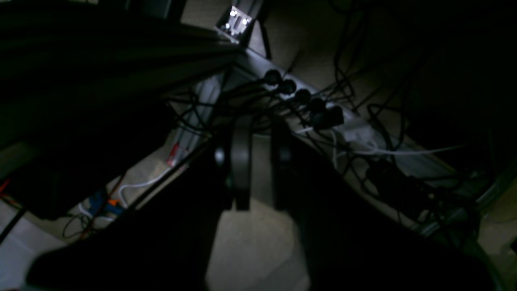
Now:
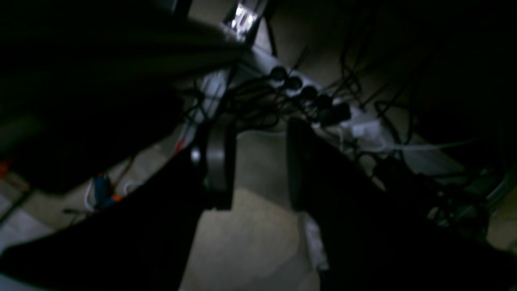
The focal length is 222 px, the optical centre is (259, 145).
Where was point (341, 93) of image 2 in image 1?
[334, 96]
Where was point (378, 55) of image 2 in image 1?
[371, 59]
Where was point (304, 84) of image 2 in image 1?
[298, 87]
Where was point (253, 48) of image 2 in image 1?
[248, 51]
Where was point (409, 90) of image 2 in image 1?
[402, 94]
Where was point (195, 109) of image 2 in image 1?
[189, 112]
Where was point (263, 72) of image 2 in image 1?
[257, 75]
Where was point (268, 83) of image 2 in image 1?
[262, 86]
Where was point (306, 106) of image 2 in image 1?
[300, 109]
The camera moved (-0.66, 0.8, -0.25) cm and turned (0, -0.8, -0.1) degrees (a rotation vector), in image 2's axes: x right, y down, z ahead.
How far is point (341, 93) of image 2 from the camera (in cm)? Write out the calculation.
Match in image 1: (334, 96)
Lens distortion: small
Corrected for the turn = (334, 96) rotated by (0, 0.8, 0.1) degrees = (338, 96)
Disparity in x = 338 - 341 = -3 px, too small to triangulate
Depth by eye: about 54.7 cm
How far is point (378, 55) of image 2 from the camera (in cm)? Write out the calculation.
Match in image 1: (371, 59)
Lens distortion: small
Corrected for the turn = (371, 59) rotated by (0, 0.8, 0.1) degrees = (375, 59)
Disparity in y = 59 - 55 = 4 px, too small to triangulate
Depth by eye: about 50.6 cm
